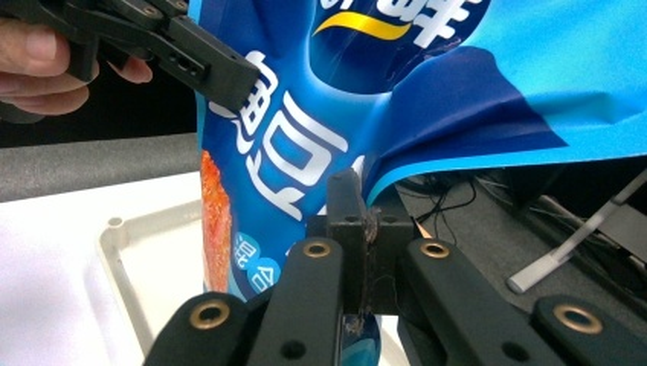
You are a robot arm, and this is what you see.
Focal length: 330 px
In camera coordinates, the surface at column 399, row 305 has a depth of eighty millimetres.
Relative to the camera, the surface at column 411, row 125 sits at a depth of eighty-eight millimetres.
Relative to the camera, the surface at column 226, row 195 sits at a depth of one hundred sixty-four millimetres.
The distance between the lens and the surface at column 212, row 28 is one hundred forty-one millimetres.
Of the surface at column 470, row 249 and the surface at column 283, row 223, the one sitting further away is the surface at column 470, row 249.
Looking through the camera, the surface at column 519, row 266 is about one thousand four hundred fifty-six millimetres away.
In the real scene, the surface at column 399, row 305 and the surface at column 226, row 195 are separated by one hundred nine millimetres, point to point.
